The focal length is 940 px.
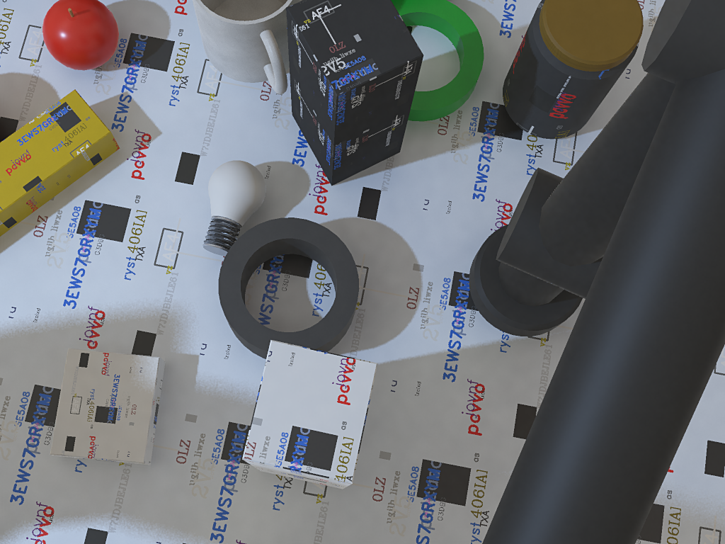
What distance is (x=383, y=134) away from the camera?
753mm

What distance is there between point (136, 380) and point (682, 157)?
510 mm

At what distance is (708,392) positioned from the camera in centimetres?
78.4

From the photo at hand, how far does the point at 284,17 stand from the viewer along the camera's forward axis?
747 millimetres

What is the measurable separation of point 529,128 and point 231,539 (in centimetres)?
42.4

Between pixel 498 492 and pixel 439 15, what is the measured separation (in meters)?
0.412

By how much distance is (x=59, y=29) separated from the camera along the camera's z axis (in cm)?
77.4

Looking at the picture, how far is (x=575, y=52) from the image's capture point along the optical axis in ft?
2.273

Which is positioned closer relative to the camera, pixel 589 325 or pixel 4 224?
pixel 589 325

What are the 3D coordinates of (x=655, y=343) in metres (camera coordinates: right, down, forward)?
(0.105, 0.026, 0.338)

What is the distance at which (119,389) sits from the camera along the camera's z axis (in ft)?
2.400

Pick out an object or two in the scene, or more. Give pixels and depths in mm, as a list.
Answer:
- bulb (232, 202): 760 mm

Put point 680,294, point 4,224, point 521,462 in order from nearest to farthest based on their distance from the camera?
1. point 680,294
2. point 521,462
3. point 4,224

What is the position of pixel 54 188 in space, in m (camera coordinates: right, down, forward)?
(-0.257, -0.070, 0.783)

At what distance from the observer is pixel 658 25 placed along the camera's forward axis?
1.216 ft

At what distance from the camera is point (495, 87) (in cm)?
84.1

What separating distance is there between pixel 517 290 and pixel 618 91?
0.777 ft

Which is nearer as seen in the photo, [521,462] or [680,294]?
[680,294]
